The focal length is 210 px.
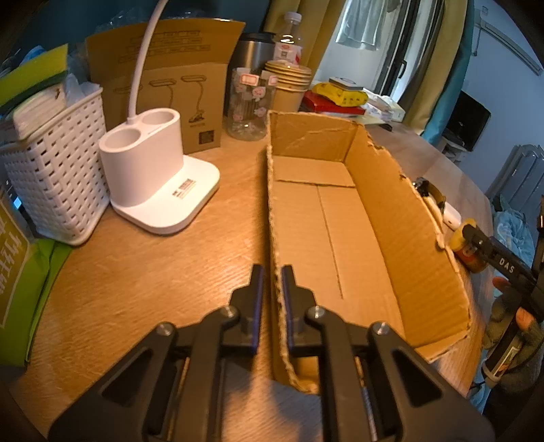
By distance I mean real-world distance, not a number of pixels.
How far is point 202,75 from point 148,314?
0.236 m

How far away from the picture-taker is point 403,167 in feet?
1.135

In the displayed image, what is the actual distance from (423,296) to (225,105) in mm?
358

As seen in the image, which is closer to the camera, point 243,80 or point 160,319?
point 160,319

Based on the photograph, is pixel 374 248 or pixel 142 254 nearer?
pixel 142 254

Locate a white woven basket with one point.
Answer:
[57, 177]

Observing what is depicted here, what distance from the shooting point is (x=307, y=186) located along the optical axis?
23.6cm

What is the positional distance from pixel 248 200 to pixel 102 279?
0.520 ft

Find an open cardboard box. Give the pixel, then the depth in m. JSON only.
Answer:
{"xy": [340, 218], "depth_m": 0.210}

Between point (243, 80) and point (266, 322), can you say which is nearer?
point (266, 322)

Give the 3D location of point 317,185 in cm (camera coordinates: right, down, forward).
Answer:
(5.5, -4.1, 24.0)

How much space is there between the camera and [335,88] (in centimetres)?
38.9

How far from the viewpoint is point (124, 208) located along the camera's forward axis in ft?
0.519

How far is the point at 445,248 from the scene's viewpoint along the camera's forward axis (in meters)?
0.112

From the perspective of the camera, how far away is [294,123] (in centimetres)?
23.2

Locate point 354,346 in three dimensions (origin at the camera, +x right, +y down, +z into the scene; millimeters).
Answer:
(31, 47, 63)

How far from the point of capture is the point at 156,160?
6.37 inches

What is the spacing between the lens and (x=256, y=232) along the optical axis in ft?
0.610

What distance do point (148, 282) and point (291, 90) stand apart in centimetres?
30.1
